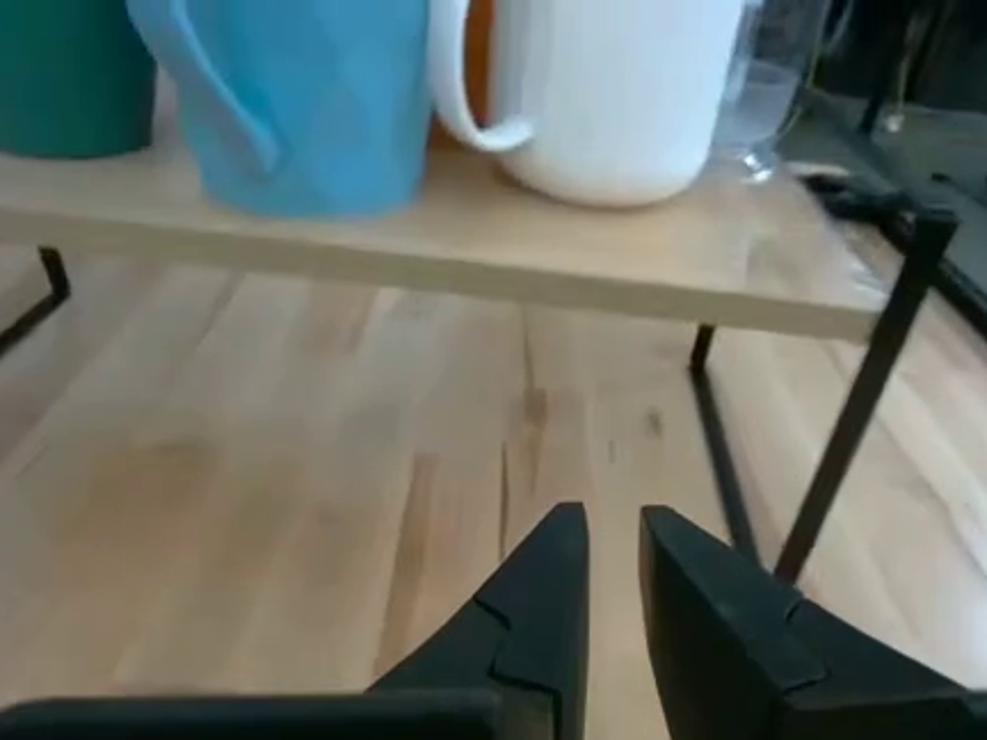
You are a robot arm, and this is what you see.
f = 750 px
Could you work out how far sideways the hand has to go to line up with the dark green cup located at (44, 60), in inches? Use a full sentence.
For the fingers to line up with the dark green cup located at (44, 60), the hand should shift 6.6 inches to the left.
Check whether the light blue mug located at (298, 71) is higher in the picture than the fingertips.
Yep.
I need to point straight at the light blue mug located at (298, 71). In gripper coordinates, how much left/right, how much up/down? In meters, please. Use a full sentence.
To line the gripper up with the light blue mug located at (298, 71) in its own frame, it should move 0.081 meters to the left and 0.070 meters up.
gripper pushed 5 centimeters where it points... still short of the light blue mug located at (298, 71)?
yep
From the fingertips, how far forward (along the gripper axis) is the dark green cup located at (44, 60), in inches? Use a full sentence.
Looking down the gripper's axis, the fingertips are behind the dark green cup located at (44, 60) by 5.9 inches.
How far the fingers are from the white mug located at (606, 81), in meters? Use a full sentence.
The distance separating the white mug located at (606, 81) from the fingertips is 0.171 meters.
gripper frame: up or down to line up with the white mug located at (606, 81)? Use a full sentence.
In the gripper's frame, pointing straight at the white mug located at (606, 81) requires the gripper to move up.
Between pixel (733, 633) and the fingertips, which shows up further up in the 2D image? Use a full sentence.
The fingertips are further up in the 2D image.
